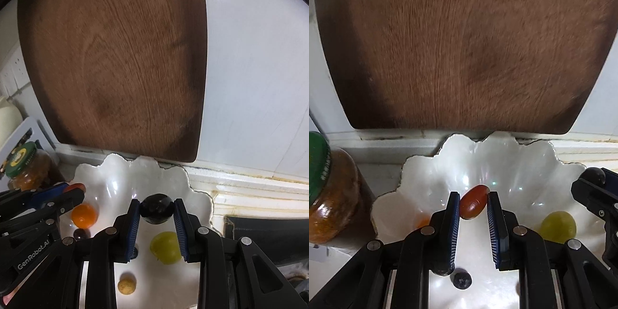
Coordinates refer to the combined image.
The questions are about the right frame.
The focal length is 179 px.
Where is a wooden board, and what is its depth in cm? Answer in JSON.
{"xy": [469, 41], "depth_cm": 11.9}
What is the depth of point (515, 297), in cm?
15.8
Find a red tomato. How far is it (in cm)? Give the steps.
Position in the image: (473, 201)
Opposite edges: (465, 193), (482, 210)
Apparent size = √((482 - 465)² + (210 - 193)²) = 24 px
True size ≈ 1.7 cm
Distance from the camera = focal length × true size / apparent size = 179 × 1.7 / 24 = 12.7 cm
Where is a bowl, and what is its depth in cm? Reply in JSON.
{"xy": [533, 163], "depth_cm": 23.9}
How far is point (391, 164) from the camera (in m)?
0.267
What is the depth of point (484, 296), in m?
0.159
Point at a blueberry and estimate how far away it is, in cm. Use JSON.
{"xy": [462, 279], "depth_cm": 16.2}
